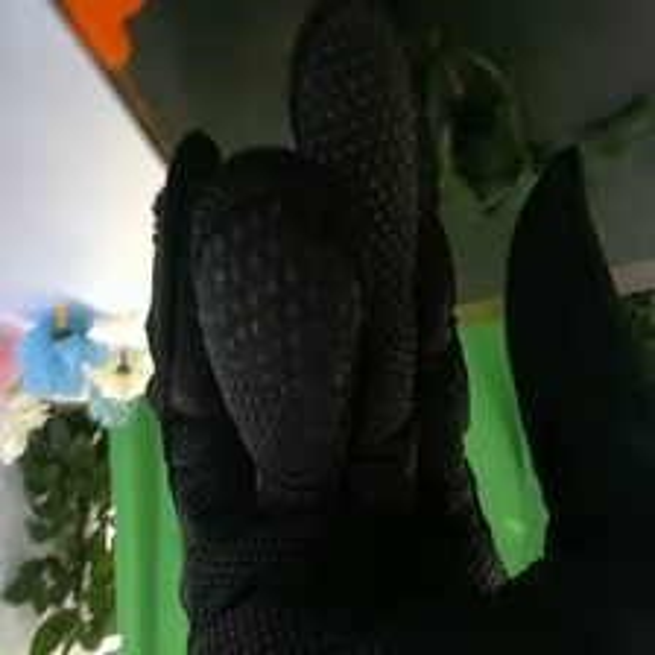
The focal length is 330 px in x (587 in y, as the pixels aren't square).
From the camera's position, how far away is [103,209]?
0.14m

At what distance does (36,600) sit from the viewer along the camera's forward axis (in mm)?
2385

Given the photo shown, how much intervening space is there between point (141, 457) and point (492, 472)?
1.34m

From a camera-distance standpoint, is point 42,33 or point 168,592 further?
point 168,592

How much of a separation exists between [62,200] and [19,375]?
137 millimetres

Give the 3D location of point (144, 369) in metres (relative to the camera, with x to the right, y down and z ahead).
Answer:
(-0.172, 0.023, 0.305)

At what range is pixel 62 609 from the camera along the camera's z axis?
2457 millimetres

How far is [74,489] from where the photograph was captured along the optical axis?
2.52m

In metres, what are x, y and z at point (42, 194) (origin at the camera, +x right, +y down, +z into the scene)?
(-0.112, -0.029, 0.128)

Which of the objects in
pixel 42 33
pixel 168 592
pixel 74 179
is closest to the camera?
pixel 42 33

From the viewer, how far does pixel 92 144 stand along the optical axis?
11.4cm

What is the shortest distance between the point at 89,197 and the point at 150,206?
2.2 cm

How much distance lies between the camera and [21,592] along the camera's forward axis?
2354 mm

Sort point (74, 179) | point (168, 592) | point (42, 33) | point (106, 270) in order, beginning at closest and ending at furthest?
1. point (42, 33)
2. point (74, 179)
3. point (106, 270)
4. point (168, 592)

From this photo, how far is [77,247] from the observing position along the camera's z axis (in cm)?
15.8

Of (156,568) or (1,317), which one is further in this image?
(156,568)

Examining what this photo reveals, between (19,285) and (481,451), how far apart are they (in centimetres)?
122.4

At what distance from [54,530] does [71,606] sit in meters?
0.35

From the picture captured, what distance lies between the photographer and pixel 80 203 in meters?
0.14

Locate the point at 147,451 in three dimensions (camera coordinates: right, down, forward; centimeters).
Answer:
(-74.5, 28.9, 133.7)

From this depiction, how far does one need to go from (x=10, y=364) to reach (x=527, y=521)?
1305 mm

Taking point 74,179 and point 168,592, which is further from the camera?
point 168,592

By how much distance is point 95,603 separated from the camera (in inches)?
100.54
